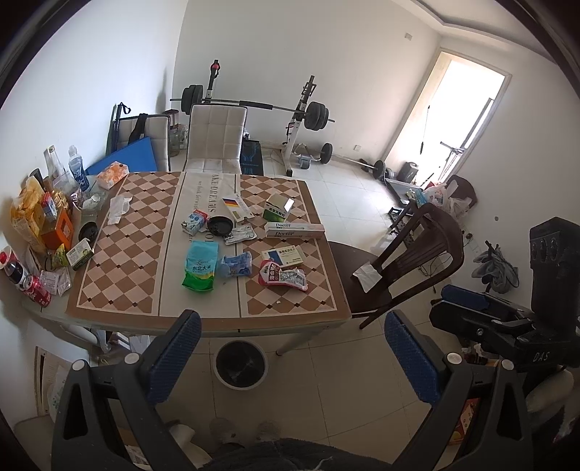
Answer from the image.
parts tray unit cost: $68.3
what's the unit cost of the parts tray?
$68.3

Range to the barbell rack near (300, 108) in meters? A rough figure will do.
2.00

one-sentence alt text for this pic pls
Fisheye view from a gripper over a checkered table scattered with small packages, in a white-walled room with a barbell at the back.

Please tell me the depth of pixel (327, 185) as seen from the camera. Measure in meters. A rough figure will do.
2.46

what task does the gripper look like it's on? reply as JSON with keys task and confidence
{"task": "picking up or sorting small packaged items on a table", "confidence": "medium"}

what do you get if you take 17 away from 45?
Taking 17 away from 45 leaves 28.

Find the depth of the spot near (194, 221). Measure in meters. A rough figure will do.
0.64

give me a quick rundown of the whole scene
A wide-angle view looks down on a table with a brown and cream checkered top, with packets and small items scattered in the middle and more clutter along the left side. There's a dark wooden chair on the right, a black bucket on the tiled floor below, and weightlifting gear by the back wall. Black gripper parts show along the bottom and right edges, and a bright doorway or window is at the upper right.

